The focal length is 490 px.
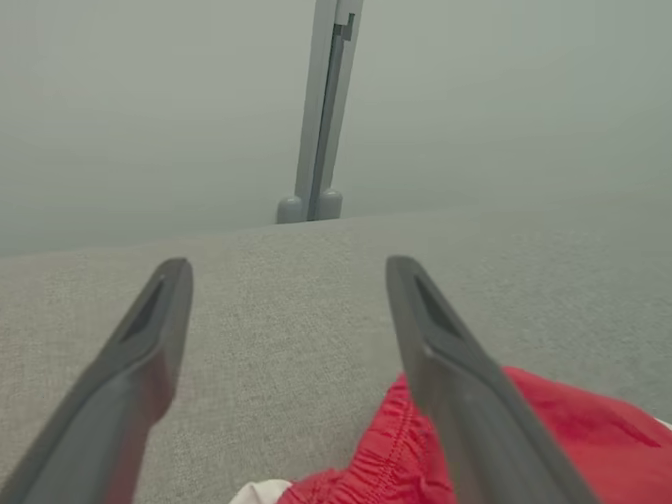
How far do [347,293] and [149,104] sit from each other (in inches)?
15.47

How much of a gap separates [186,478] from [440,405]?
7.25 inches

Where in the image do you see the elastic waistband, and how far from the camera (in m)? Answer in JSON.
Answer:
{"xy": [359, 475], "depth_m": 0.194}

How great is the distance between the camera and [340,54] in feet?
2.195

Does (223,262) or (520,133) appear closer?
(223,262)

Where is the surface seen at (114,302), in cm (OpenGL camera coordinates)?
(-14.8, -3.4, -32.0)

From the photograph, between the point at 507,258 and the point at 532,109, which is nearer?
the point at 507,258

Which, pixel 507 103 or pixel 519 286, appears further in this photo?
pixel 507 103

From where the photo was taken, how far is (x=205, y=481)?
22.4 centimetres

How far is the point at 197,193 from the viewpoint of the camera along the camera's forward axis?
68.3cm

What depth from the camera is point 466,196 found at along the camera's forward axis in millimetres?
922

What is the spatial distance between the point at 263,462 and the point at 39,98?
505 millimetres

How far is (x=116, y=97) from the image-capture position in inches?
22.26

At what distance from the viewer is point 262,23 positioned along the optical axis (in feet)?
1.942

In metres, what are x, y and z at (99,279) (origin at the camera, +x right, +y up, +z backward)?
(-0.170, -0.020, -0.343)

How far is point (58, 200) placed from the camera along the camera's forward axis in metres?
0.604

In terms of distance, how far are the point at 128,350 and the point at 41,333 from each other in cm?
25.7

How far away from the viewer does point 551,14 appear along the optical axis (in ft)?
2.503
